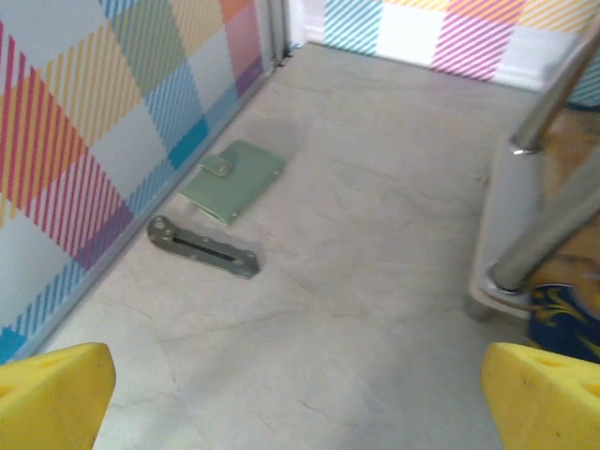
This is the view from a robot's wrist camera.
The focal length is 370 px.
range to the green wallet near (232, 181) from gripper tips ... 13.5 in
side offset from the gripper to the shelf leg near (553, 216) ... 5.8 in to the right
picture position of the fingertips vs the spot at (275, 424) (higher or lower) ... higher
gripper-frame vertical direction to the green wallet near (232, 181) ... down
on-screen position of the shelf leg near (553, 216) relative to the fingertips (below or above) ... above
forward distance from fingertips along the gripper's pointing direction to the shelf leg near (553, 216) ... 4.8 in
